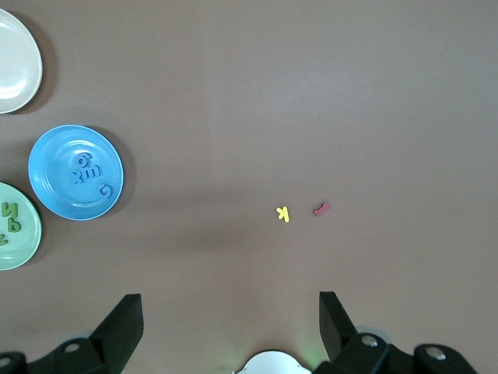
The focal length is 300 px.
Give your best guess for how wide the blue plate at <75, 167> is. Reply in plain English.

Around 0.197 meters, I'd say.

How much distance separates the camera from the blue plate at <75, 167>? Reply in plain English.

0.629 meters or so.

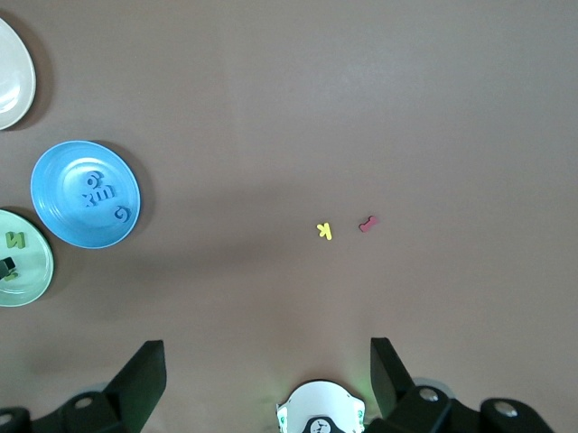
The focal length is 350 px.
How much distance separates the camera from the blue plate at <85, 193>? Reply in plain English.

0.640 meters or so.

